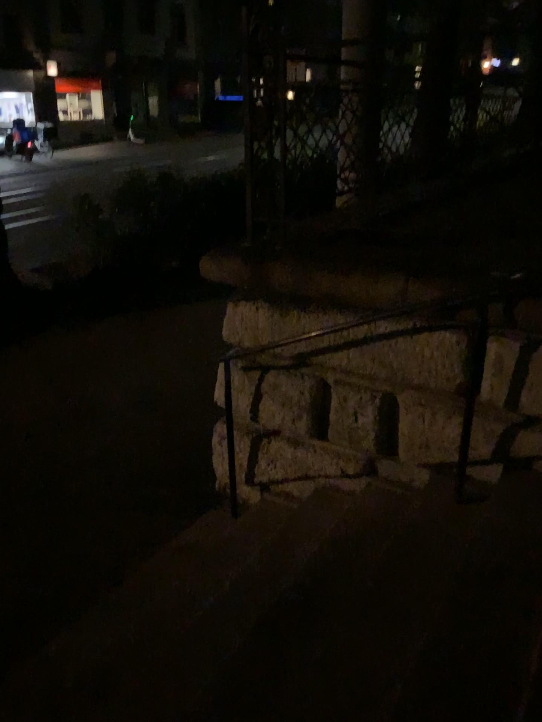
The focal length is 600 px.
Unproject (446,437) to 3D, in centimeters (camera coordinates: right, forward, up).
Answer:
(88, 299, -42)

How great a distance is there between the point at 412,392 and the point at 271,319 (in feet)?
2.83

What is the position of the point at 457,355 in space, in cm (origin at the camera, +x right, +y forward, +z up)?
(88, 282, -1)

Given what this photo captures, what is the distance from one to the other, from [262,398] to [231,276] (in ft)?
2.40

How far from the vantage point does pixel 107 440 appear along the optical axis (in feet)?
14.6

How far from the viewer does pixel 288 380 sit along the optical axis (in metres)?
3.37

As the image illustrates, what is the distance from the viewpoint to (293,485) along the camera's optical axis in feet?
11.7

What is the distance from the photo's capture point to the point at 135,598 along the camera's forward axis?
9.79 feet

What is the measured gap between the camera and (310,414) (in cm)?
337

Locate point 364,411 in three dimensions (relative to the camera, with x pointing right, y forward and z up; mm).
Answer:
(501, 3184, -312)

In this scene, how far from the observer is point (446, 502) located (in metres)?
2.88

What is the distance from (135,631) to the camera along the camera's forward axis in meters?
2.68

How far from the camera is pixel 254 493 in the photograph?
3756 mm

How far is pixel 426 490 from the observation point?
3.02 m
